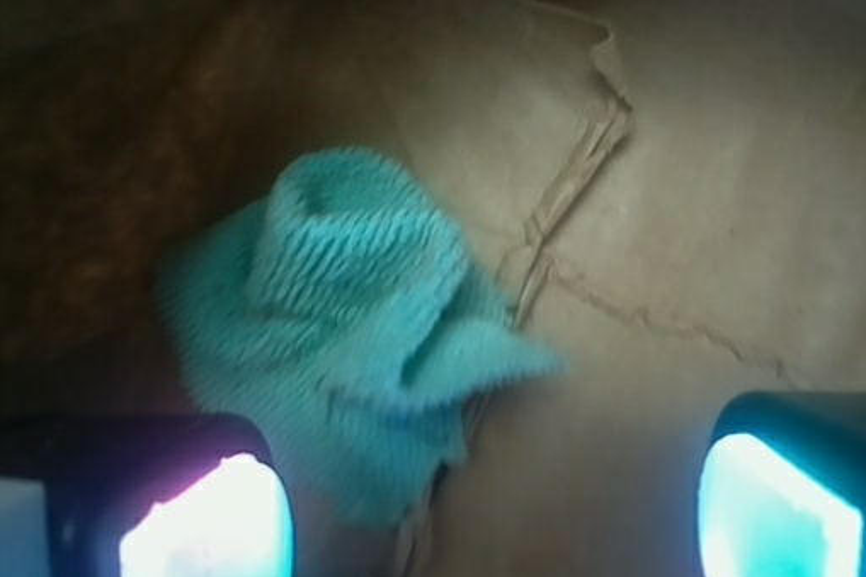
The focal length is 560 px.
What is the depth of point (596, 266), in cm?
13.6
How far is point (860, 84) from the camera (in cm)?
12.5
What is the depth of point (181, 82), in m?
0.136
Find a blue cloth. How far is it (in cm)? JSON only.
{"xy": [344, 331], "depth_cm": 11.6}
